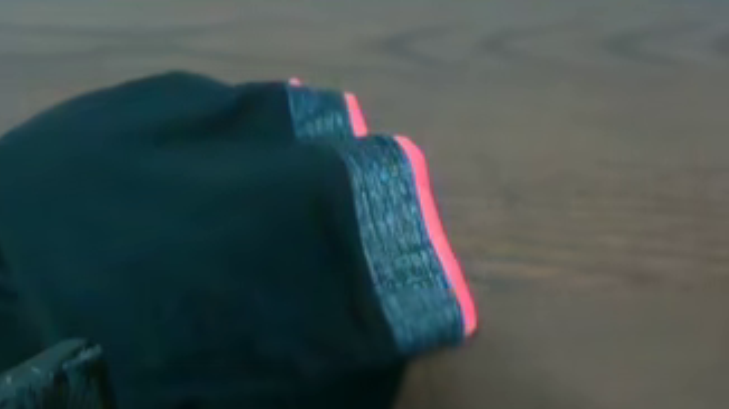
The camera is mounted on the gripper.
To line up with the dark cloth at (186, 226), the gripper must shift left.
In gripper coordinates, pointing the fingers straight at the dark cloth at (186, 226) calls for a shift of 12 cm left and 11 cm down.
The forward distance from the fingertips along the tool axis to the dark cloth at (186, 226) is 19 cm.
